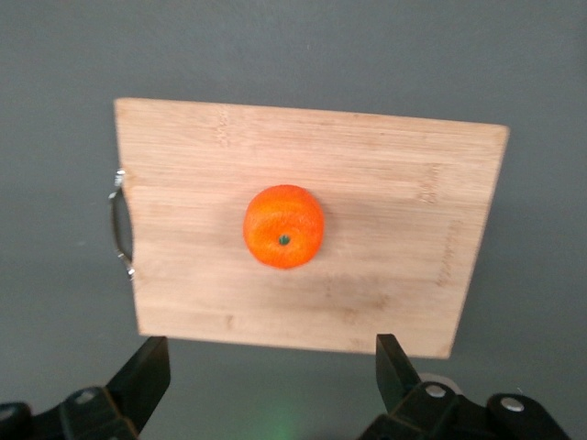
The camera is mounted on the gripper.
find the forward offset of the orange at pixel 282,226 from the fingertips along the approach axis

Approx. 11.2 cm

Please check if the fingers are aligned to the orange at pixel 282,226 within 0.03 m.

Nope

